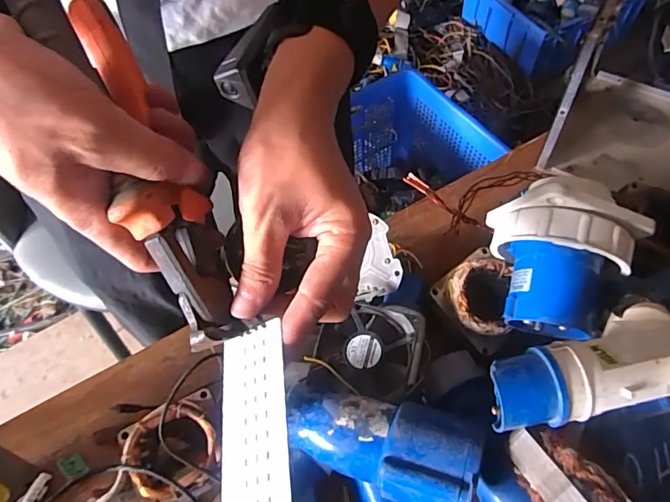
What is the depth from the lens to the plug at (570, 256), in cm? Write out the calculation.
Opposite edges: (486, 225), (654, 225)
Physical size across the line of sight ≈ 13.4 cm
Size in the image = 654 − 486 = 168 px
Focal length ≈ 450 px
Depth = focal length × physical size / size in the image = 450 × 13.4 / 168 = 35.9 cm
